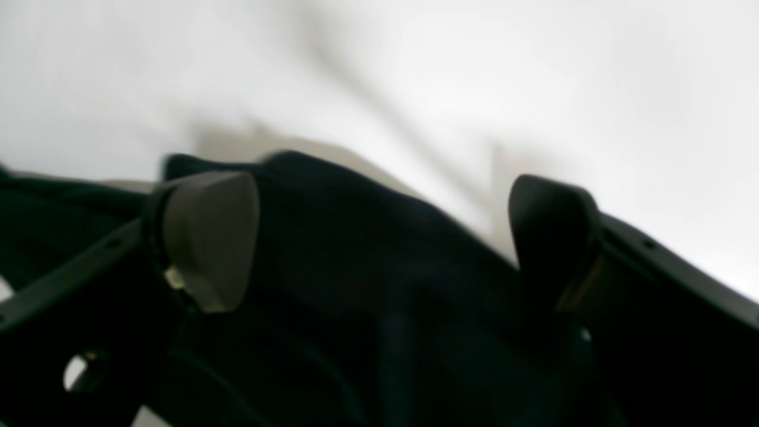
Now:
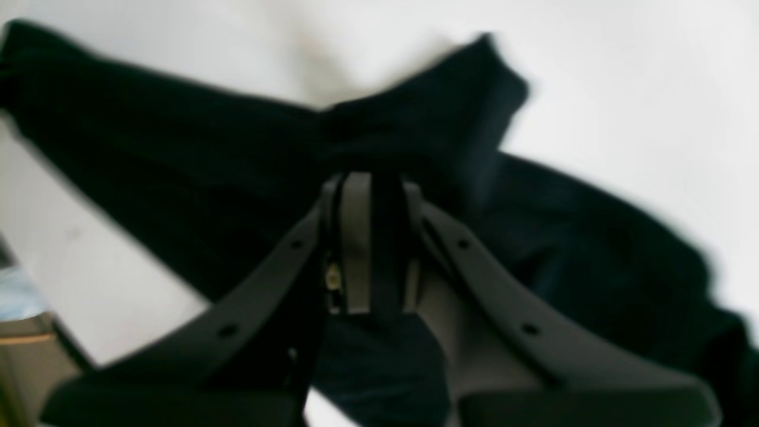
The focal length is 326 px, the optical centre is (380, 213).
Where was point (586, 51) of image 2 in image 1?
[391, 83]
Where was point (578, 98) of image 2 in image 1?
[396, 134]
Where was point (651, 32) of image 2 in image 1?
[448, 48]
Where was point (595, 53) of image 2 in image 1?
[400, 82]
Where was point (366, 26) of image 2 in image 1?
[192, 98]
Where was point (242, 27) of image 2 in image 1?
[93, 121]
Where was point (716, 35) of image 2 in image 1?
[513, 36]
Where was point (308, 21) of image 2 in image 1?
[143, 103]
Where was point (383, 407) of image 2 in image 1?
out of view
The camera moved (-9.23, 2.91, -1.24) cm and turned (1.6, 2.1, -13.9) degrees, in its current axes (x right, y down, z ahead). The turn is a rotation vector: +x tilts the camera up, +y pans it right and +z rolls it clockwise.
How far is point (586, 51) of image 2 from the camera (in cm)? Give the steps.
In image 1: (391, 83)
Lens distortion: small
Corrected for the turn = (391, 83) rotated by (-1.6, -2.1, 13.9) degrees = (409, 99)
Disparity in x = 409 - 586 = -177 px
Pixels from centre = 409 - 380 = 29 px
Depth = (focal length * move right - pixels from centre * move ahead) / disparity = (326 * (-9.23) - 29 * (-1.24)) / (-177) = (-3008.98 - (-35.96)) / (-177) = -2973.02 / (-177) = 16.8 cm
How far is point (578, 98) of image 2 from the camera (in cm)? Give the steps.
In image 1: (396, 134)
Lens distortion: small
Corrected for the turn = (396, 134) rotated by (-1.6, -2.1, 13.9) degrees = (401, 148)
Disparity in x = 401 - 578 = -177 px
Pixels from centre = 401 - 380 = 21 px
Depth = (focal length * move right - pixels from centre * move ahead) / disparity = (326 * (-9.23) - 21 * (-1.24)) / (-177) = (-3008.98 - (-26.04)) / (-177) = -2982.94 / (-177) = 16.9 cm
